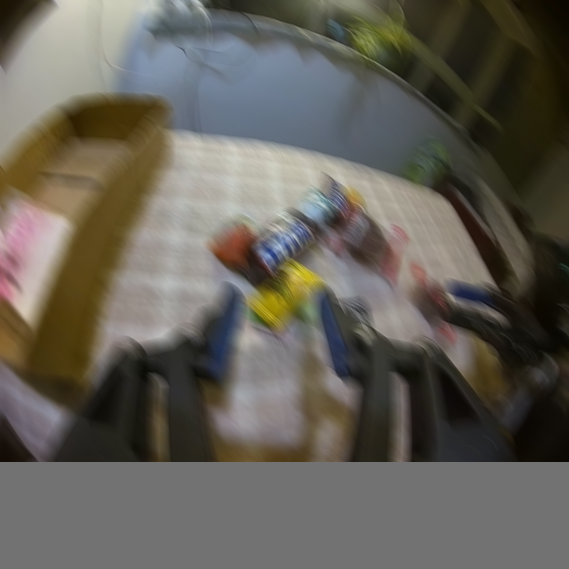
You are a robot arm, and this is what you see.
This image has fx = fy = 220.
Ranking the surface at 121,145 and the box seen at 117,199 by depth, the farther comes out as the surface at 121,145.
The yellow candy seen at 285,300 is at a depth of 14 cm.
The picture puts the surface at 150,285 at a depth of 13 cm.
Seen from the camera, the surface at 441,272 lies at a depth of 25 cm.
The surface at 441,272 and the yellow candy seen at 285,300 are 26 cm apart.
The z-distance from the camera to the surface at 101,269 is 11 cm.
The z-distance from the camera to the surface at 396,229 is 27 cm.
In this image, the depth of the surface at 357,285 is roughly 19 cm.
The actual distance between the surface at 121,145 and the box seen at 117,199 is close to 14 cm.
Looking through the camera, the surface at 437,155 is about 70 cm away.
